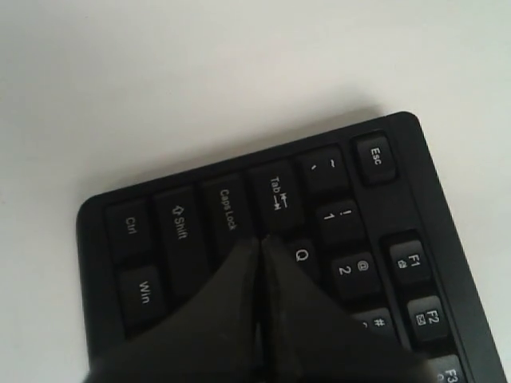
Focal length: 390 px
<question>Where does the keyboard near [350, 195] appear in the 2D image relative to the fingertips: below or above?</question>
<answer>In the 2D image, the keyboard near [350, 195] is above the fingertips.</answer>
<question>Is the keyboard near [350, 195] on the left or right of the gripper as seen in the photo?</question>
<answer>That's right.</answer>
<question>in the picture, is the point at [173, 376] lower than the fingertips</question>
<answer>Yes.</answer>
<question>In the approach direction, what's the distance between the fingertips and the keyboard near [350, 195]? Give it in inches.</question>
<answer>Close to 1.2 inches.</answer>
